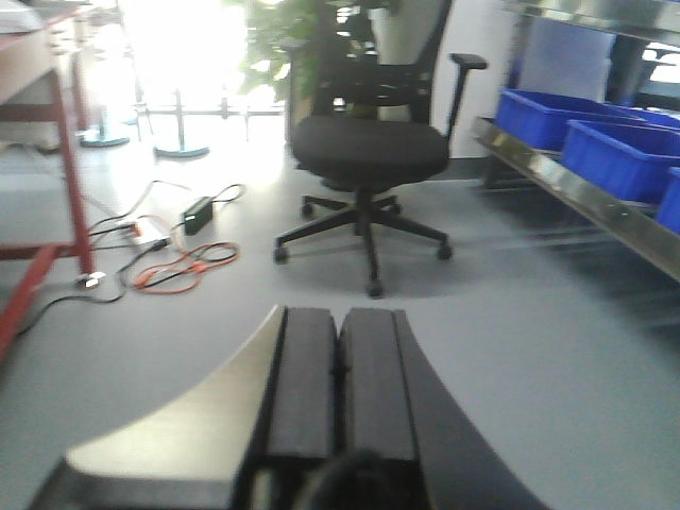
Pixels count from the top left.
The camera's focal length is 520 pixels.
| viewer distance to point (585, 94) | 2.42 m |
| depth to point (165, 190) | 2.25 m |
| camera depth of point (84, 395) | 1.25 m |
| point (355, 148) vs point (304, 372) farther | Point (355, 148) |
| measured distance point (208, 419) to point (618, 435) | 1.43 m |
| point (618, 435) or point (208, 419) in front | Point (208, 419) |
